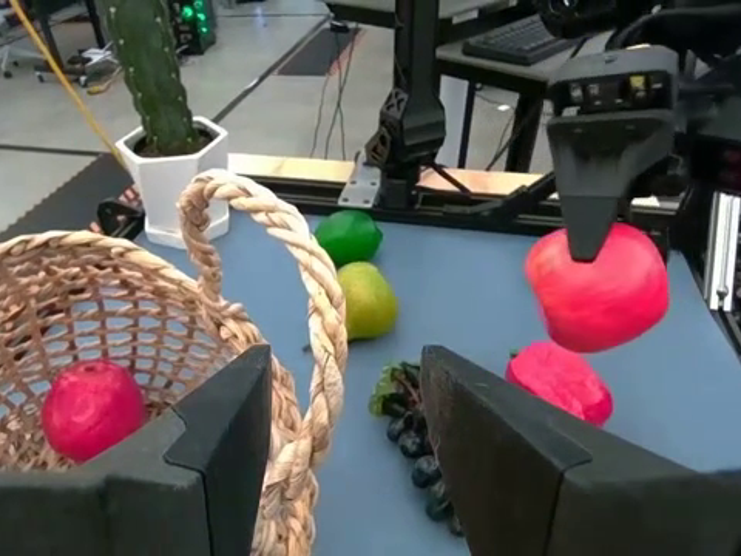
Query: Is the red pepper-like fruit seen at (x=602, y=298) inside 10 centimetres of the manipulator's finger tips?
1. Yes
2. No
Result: 2. No
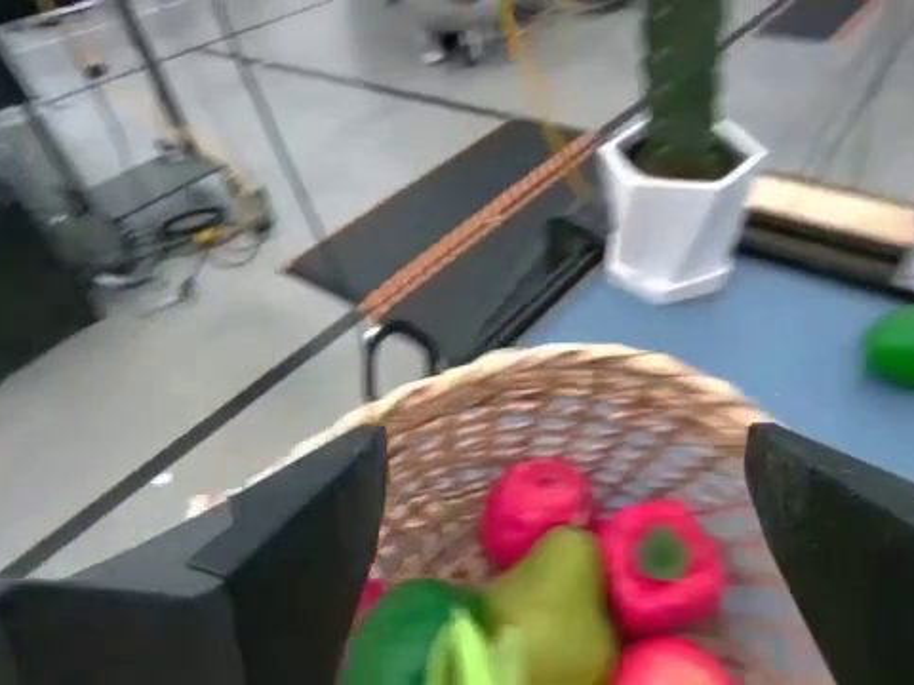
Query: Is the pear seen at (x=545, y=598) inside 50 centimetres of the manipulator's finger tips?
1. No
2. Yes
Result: 2. Yes
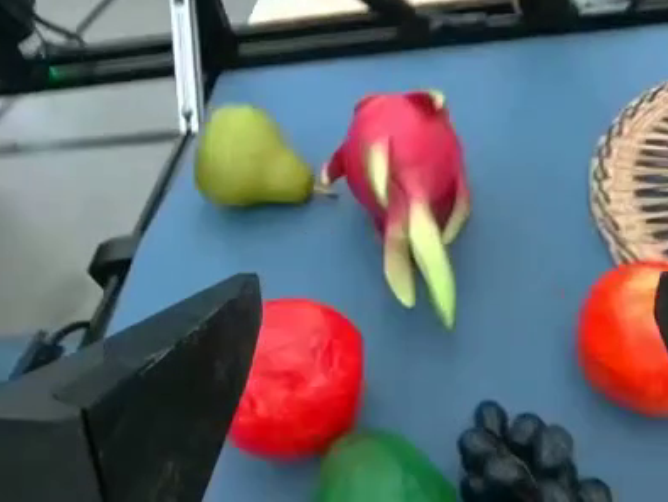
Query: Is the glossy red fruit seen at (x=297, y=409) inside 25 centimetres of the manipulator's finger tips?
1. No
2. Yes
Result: 2. Yes
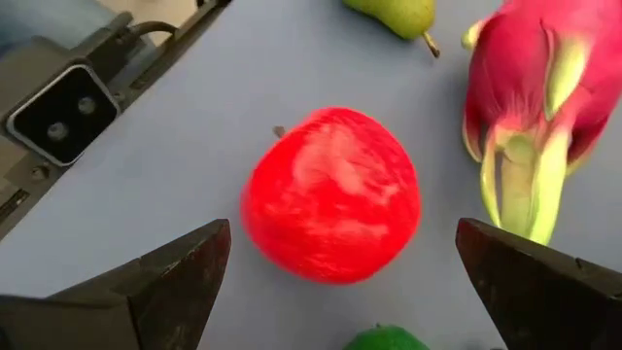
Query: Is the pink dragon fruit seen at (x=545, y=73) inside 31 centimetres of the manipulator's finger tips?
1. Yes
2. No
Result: 1. Yes
